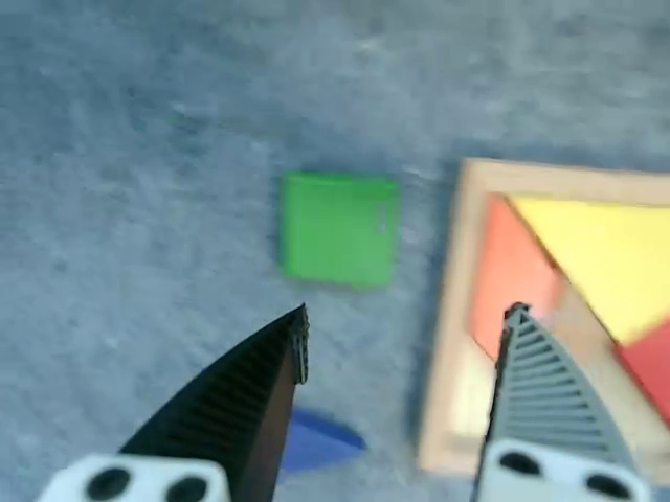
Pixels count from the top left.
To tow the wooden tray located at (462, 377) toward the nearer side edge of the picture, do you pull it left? no
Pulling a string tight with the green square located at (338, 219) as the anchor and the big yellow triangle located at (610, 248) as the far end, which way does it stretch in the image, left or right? right
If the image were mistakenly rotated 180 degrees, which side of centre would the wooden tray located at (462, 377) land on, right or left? left
